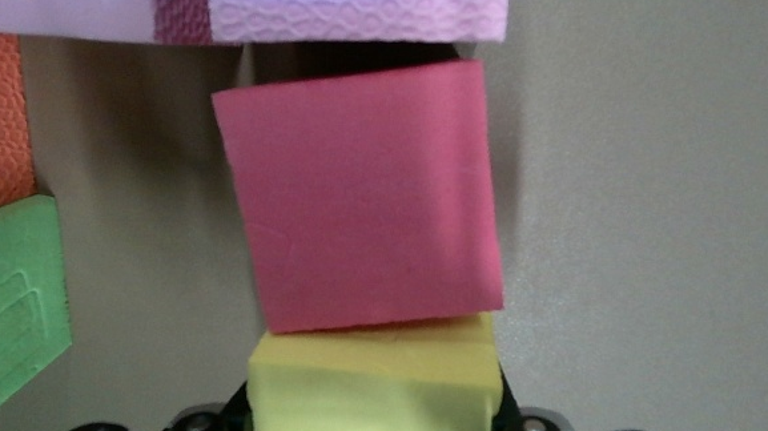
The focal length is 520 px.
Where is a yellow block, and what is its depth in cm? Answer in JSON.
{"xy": [373, 417], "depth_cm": 11.9}
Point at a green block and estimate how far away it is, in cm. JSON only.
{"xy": [27, 314], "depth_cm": 17.2}
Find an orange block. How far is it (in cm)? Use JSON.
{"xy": [8, 177], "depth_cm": 16.7}
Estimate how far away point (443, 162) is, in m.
0.12
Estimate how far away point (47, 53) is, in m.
0.17
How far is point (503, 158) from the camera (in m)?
0.17
